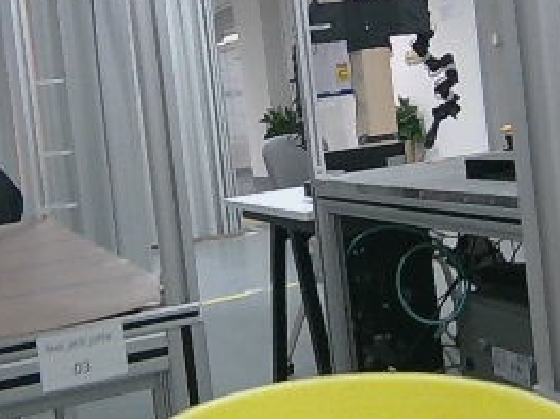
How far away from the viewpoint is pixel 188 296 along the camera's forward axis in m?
1.002

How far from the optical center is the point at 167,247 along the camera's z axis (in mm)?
994

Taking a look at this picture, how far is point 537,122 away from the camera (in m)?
0.399

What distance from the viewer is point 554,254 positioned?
0.408 meters
